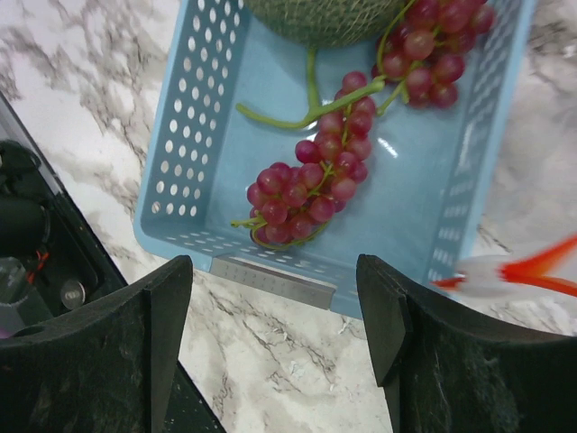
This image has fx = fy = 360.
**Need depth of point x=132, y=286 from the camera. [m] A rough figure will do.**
The depth is 0.11 meters.

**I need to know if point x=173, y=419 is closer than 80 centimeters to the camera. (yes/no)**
Yes.

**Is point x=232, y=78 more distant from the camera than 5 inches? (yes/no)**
Yes.

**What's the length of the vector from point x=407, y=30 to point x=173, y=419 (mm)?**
~373 millimeters

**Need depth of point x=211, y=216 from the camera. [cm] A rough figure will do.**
The camera is 31 centimeters from point x=211, y=216.

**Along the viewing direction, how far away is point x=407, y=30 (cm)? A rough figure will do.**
Roughly 24 centimeters.

